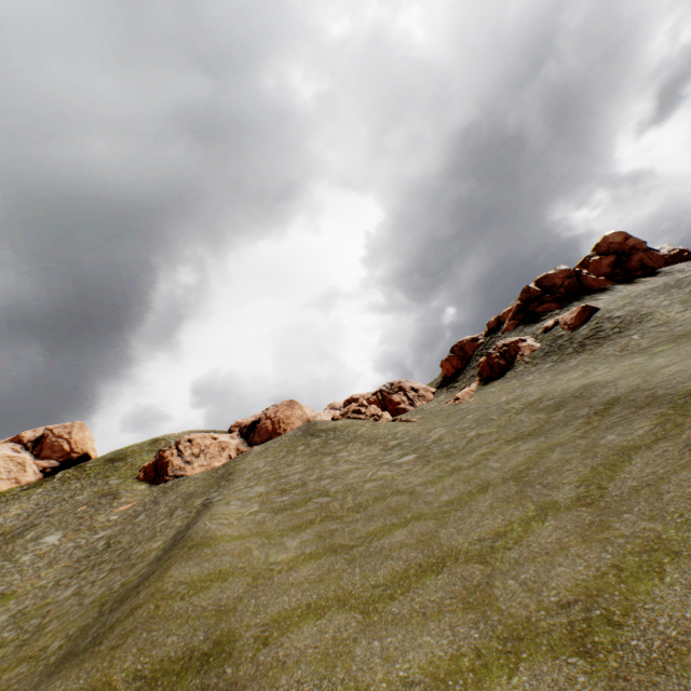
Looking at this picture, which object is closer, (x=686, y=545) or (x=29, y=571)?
(x=686, y=545)

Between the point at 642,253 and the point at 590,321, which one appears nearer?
the point at 590,321

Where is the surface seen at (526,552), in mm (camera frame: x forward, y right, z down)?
(7953, 4163, 4759)

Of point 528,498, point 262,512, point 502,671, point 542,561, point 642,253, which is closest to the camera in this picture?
point 502,671

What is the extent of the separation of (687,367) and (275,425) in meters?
41.6

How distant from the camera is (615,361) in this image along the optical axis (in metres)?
19.5

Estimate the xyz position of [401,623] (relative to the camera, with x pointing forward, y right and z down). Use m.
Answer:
(7.21, 1.16, 5.80)

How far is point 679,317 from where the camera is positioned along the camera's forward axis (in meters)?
20.6

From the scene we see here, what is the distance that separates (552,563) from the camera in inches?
285

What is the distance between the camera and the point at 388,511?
13.5m

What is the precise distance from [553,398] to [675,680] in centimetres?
1525

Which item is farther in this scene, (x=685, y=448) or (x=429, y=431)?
(x=429, y=431)

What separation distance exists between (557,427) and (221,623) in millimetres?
13895

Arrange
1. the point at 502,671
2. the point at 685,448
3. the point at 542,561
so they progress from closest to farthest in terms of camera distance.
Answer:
the point at 502,671 < the point at 542,561 < the point at 685,448

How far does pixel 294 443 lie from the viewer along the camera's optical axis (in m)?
34.3

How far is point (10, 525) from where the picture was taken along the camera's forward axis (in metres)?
40.4

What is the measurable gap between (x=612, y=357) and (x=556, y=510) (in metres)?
15.9

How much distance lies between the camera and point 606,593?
593cm

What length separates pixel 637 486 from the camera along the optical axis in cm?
826

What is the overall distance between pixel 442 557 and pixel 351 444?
19.6 m

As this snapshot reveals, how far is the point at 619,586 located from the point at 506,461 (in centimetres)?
796

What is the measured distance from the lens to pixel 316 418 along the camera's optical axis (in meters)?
74.2

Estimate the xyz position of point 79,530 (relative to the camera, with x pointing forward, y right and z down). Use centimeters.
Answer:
(3170, -2442, 1699)
